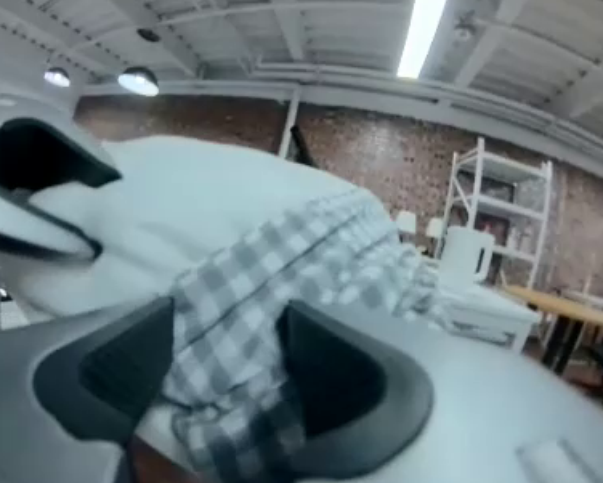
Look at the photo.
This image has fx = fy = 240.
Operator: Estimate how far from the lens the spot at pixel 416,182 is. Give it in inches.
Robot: 115.2 inches
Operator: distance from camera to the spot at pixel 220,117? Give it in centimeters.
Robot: 322.1 centimeters
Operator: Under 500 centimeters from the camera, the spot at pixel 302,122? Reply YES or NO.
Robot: YES
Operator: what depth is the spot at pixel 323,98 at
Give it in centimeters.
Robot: 293.8 centimeters
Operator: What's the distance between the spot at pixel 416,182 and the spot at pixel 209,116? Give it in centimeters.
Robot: 309.1 centimeters
